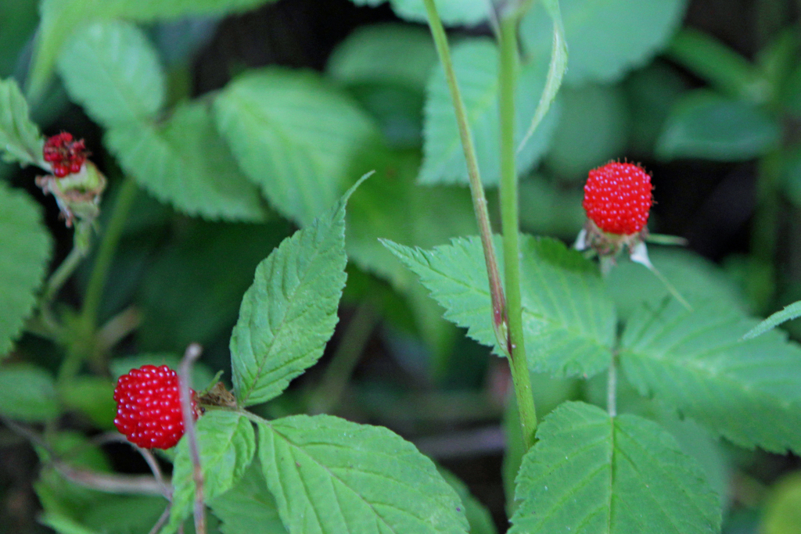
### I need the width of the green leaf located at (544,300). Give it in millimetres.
25 millimetres

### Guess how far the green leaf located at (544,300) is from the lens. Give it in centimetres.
18.0 centimetres

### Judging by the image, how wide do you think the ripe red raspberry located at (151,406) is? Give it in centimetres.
1.5 centimetres

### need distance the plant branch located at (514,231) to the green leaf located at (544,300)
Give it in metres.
0.031 metres

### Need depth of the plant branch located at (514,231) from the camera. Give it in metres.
0.154 metres

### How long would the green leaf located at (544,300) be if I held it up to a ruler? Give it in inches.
1.9 inches

